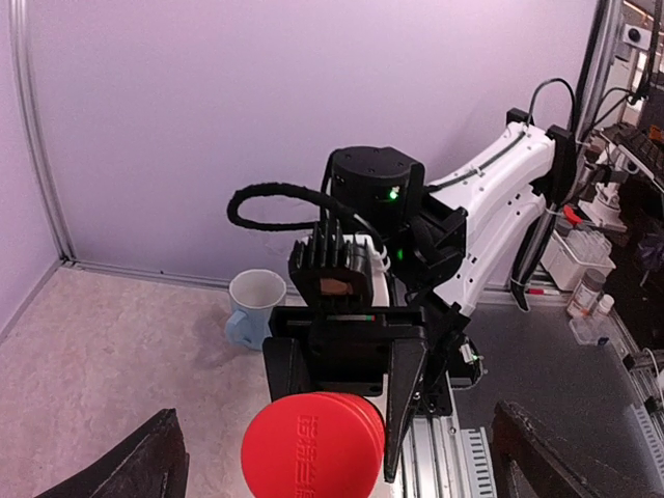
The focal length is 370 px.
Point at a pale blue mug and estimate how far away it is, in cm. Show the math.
Position in the image: (256, 291)
Endpoints: (250, 348), (260, 269)
Apparent span = sqrt((260 - 250)**2 + (348 - 269)**2) = 80 px
Actual span ~ 12.2 cm
Distance from the camera = focal length * actual span / apparent span = 370 * 12.2 / 80 = 56.4 cm
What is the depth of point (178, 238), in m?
0.693
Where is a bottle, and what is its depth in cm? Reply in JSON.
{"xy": [584, 298], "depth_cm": 64.3}
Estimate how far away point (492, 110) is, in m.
0.531
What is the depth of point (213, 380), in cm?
50.4
